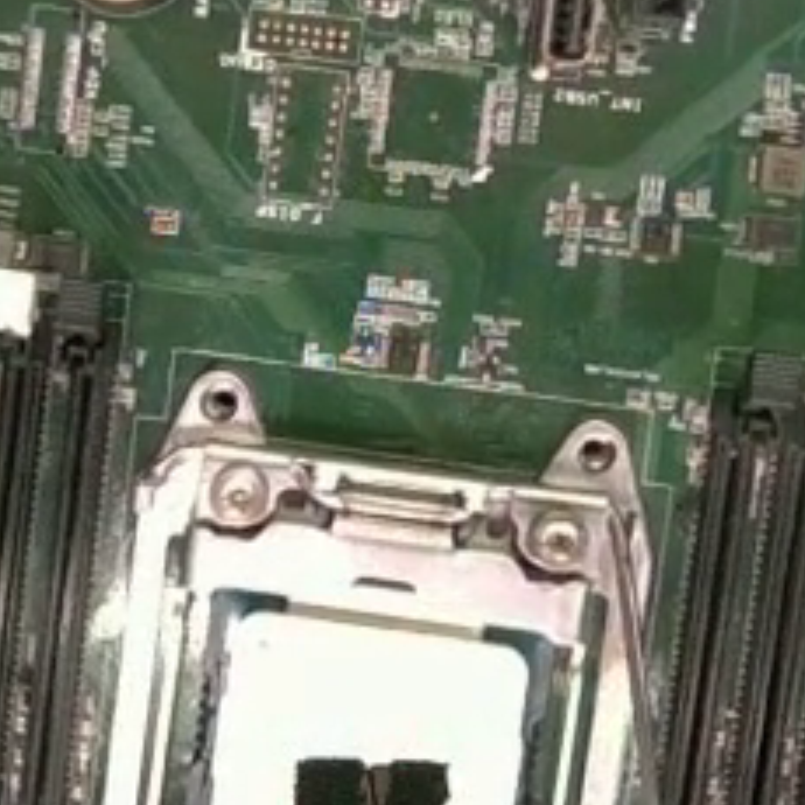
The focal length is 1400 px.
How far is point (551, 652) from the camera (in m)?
0.20
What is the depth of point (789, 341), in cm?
20.2
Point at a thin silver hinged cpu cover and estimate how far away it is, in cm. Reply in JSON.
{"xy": [148, 638], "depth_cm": 20.7}
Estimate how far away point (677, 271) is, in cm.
20.3
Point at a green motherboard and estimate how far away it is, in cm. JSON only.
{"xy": [411, 127], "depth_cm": 20.5}
